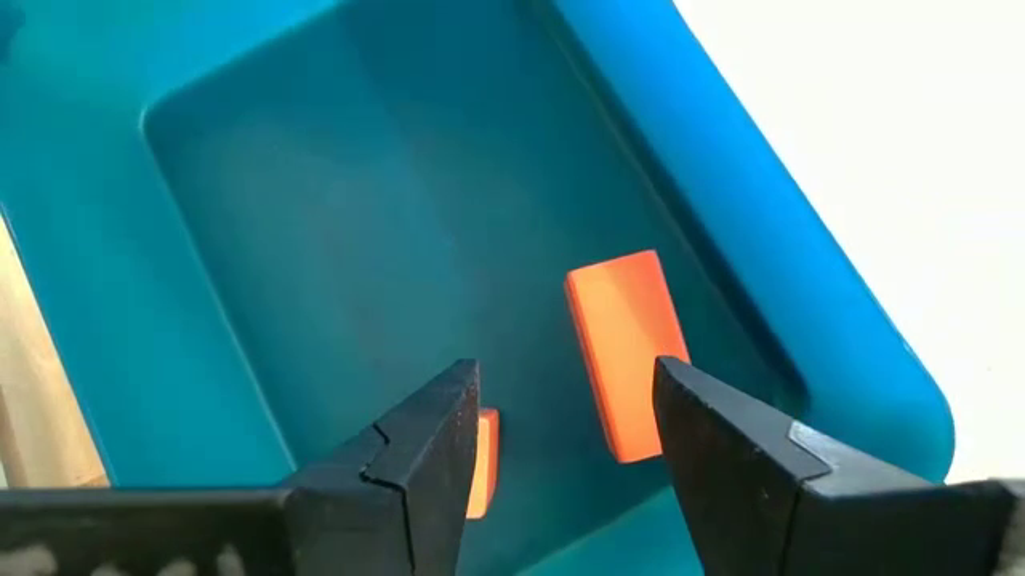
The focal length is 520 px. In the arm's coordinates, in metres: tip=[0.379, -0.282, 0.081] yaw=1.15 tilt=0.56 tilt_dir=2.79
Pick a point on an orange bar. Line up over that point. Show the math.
Orange bar: at (622, 348)
Going straight down, the gripper lands at: (560, 386)
Gap right in the picture ≈ 0.018 m
Gap up in the picture ≈ 0.011 m
Picture right, in the arm's axes = (cos(yaw), sin(yaw)) = (cos(1.15), sin(1.15)) = (0.408, 0.913)
Picture up, in the arm's axes = (-sin(yaw), cos(yaw)) = (-0.913, 0.408)
Move = gap right × picture right + gap up × picture up = 0.018 × (0.408, 0.913) + 0.011 × (-0.913, 0.408) = (-0.003, 0.021) m
Goal = tip + move = (0.379, -0.282) + (-0.003, 0.021) = (0.376, -0.261) m
Distance to move = √((-0.003)² + 0.021²) = 0.021 m
Lined up already (within 0.02 m)? 0.021 ≥ 0.02, so no
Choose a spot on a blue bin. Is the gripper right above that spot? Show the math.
Blue bin: at (289, 242)
Going straight down, the gripper lands at: (560, 386)
Gap right in the picture ≈ -0.105 m
Gap up in the picture ≈ 0.056 m
Picture right, in the arm's axes = (cos(yaw), sin(yaw)) = (cos(1.15), sin(1.15)) = (0.408, 0.913)
Picture up, in the arm's axes = (-sin(yaw), cos(yaw)) = (-0.913, 0.408)
Move = gap right × picture right + gap up × picture up = -0.105 × (0.408, 0.913) + 0.056 × (-0.913, 0.408) = (-0.094, -0.073) m
Goal = tip + move = (0.379, -0.282) + (-0.094, -0.073) = (0.285, -0.355) m
Distance to move = √((-0.094)² + (-0.073)²) = 0.119 m
Lined up (within 0.02 m)? 0.119 ≥ 0.02, so no
